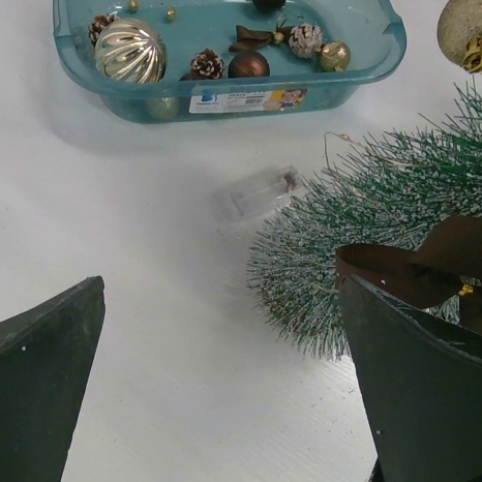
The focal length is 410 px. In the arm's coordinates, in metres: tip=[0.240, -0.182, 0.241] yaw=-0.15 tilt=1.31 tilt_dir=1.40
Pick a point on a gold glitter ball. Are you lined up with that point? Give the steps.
Gold glitter ball: at (481, 16)
Going straight down, the gripper lands at: (198, 363)
Gap right in the picture ≈ 0.114 m
Gap up in the picture ≈ 0.119 m
Picture right, in the arm's axes = (cos(yaw), sin(yaw)) = (cos(-0.15), sin(-0.15)) = (0.989, -0.149)
Picture up, in the arm's axes = (-sin(yaw), cos(yaw)) = (0.149, 0.989)
Move = gap right · picture right + gap up · picture up = 0.114 · (0.989, -0.149) + 0.119 · (0.149, 0.989) = (0.130, 0.101) m
Target = tip + move = (0.240, -0.182) + (0.130, 0.101) = (0.370, -0.081) m
Distance to move = √(0.130² + 0.101²) = 0.165 m
Lined up (within 0.02 m)? 0.165 ≥ 0.02, so no
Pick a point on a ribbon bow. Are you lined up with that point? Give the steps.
Ribbon bow: at (476, 248)
Going straight down, the gripper lands at: (198, 363)
Gap right in the picture ≈ 0.081 m
Gap up in the picture ≈ 0.005 m
Picture right, in the arm's axes = (cos(yaw), sin(yaw)) = (cos(-0.15), sin(-0.15)) = (0.989, -0.149)
Picture up, in the arm's axes = (-sin(yaw), cos(yaw)) = (0.149, 0.989)
Move = gap right · picture right + gap up · picture up = 0.081 · (0.989, -0.149) + 0.005 · (0.149, 0.989) = (0.081, -0.007) m
Target = tip + move = (0.240, -0.182) + (0.081, -0.007) = (0.321, -0.189) m
Distance to move = √(0.081² + (-0.007)²) = 0.081 m
Lined up (within 0.02 m)? 0.081 ≥ 0.02, so no
